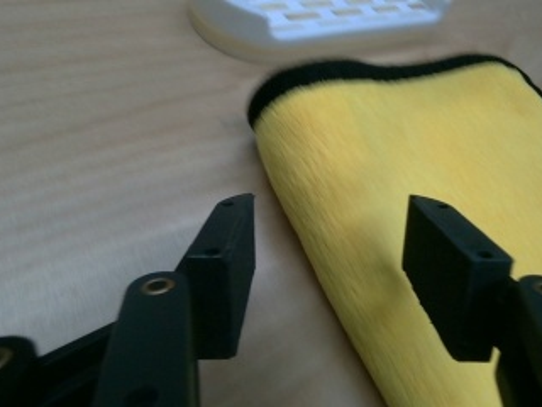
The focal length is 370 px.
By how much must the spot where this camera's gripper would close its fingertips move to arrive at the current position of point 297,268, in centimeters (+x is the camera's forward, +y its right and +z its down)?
(1.4, -0.8, 1.5)

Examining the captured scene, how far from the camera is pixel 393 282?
9.7 cm

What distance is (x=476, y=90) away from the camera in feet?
0.624

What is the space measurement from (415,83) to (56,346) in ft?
0.583

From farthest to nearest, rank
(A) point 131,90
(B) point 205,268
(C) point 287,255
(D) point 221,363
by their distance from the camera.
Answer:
(A) point 131,90
(C) point 287,255
(D) point 221,363
(B) point 205,268

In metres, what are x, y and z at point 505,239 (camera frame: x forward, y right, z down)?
(0.143, 0.096, 0.015)

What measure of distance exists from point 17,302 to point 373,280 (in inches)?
3.80

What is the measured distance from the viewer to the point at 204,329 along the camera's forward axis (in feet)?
0.241

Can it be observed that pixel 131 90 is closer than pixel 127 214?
No

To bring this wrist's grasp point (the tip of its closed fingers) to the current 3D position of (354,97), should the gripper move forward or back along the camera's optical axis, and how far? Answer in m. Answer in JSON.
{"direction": "forward", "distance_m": 0.034}

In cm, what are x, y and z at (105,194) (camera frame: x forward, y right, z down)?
(12.7, -5.5, -0.3)

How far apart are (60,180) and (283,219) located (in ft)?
0.251

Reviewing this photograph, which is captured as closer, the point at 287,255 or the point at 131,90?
the point at 287,255

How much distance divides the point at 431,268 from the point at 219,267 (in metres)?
0.048

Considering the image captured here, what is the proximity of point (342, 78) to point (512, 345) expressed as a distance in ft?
0.374

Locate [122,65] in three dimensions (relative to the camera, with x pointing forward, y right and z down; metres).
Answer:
(0.160, -0.063, -0.059)

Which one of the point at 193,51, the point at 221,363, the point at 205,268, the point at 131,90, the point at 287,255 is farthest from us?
the point at 193,51

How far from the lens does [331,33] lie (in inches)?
7.31

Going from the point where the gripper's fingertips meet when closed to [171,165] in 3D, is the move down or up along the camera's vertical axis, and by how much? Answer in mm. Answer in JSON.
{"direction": "up", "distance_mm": 22}

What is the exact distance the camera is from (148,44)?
0.171 m

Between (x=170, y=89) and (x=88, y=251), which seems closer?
(x=88, y=251)

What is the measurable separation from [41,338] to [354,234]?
0.089 metres

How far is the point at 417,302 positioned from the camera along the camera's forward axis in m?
0.095

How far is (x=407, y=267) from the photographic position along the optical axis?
0.308 ft

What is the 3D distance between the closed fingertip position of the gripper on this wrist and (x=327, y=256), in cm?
1.3

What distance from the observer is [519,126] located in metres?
0.187

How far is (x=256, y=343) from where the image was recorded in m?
0.111
